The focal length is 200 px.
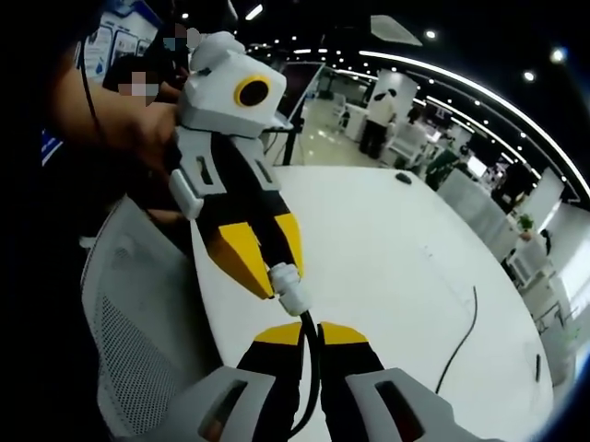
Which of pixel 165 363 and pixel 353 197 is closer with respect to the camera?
pixel 165 363

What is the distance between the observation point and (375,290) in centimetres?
37.9

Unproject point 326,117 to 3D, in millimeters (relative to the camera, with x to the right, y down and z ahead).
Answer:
(594, -2862, 4393)

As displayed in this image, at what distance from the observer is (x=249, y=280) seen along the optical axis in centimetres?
10.7

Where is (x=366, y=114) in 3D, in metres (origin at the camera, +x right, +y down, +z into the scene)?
(1.259, -2.295, 3.284)

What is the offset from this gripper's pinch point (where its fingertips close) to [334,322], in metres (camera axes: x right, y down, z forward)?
(0.049, 0.102, 0.185)

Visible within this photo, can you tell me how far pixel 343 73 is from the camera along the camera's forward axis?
14.741 ft

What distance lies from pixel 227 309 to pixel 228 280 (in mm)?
57

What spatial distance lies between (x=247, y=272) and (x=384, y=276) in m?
0.387

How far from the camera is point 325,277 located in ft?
1.234

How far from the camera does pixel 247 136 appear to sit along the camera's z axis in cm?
15.2

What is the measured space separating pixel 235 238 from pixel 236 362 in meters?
0.232

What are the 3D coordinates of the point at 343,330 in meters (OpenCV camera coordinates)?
(0.021, 0.053, 0.091)

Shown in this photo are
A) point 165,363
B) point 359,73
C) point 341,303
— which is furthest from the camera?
point 359,73

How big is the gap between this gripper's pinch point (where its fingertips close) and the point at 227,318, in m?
0.208

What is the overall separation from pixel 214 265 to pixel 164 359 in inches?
7.82

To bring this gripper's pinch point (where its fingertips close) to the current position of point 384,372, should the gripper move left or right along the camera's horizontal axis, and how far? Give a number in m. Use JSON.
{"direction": "right", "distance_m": 0.024}

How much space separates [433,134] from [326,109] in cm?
300.3

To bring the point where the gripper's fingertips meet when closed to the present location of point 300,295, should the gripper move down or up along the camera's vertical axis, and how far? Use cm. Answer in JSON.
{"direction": "up", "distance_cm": 2.3}

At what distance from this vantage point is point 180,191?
9.8cm

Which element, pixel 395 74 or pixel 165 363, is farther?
pixel 395 74

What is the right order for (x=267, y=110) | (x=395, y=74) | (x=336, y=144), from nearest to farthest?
(x=267, y=110), (x=336, y=144), (x=395, y=74)

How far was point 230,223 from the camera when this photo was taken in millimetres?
107

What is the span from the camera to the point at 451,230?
682mm

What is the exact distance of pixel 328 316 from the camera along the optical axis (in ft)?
1.041

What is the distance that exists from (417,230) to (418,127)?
8.836 feet

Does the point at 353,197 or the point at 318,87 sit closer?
the point at 353,197
